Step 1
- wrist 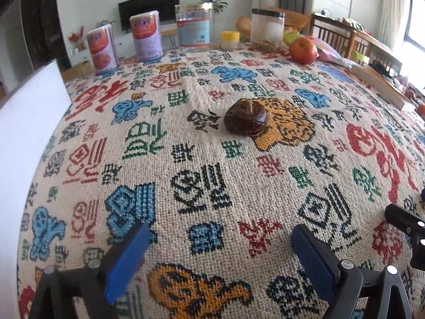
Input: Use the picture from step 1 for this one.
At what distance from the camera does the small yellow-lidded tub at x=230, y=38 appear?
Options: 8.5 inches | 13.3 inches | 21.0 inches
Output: 13.3 inches
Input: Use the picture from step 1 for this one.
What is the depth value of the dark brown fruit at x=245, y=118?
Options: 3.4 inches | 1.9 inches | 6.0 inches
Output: 6.0 inches
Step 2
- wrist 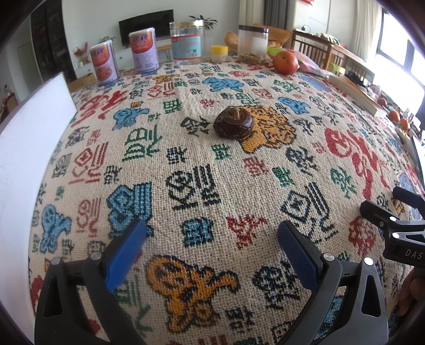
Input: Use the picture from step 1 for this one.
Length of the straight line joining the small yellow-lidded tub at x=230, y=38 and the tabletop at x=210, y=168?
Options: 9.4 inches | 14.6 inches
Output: 14.6 inches
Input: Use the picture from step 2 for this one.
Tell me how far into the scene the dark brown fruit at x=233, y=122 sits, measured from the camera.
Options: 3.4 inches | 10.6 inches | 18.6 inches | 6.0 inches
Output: 6.0 inches
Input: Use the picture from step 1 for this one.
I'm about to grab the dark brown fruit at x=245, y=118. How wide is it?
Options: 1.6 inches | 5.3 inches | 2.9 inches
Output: 1.6 inches
